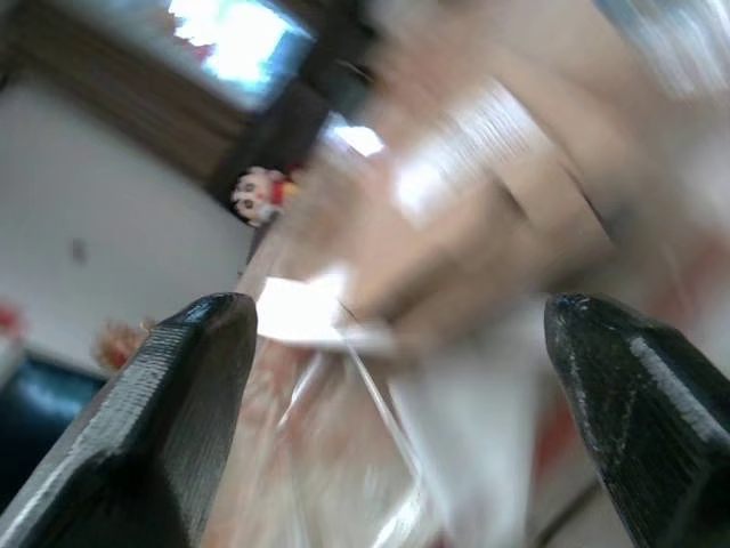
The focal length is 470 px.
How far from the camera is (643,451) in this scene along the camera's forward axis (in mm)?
68

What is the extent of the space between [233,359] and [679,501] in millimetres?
74

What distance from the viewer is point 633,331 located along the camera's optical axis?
7.3cm

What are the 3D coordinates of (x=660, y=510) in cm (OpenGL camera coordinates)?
(4.1, -3.3, -6.5)

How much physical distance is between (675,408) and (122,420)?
7.1cm

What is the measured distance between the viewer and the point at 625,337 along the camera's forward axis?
0.236 ft

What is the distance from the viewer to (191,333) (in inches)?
2.86

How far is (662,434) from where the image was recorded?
0.064 m

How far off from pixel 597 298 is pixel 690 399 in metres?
0.032

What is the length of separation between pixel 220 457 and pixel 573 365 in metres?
0.068

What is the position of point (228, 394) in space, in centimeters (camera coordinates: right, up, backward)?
(-2.6, -2.2, -8.6)

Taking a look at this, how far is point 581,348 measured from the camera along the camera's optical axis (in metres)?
0.086

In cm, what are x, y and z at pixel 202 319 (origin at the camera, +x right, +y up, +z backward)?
(-2.8, -0.7, -7.7)

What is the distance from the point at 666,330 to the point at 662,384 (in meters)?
0.012

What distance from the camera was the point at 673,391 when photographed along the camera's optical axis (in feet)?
0.204

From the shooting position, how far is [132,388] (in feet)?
0.202

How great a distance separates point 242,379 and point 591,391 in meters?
0.068

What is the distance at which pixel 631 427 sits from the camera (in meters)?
0.071
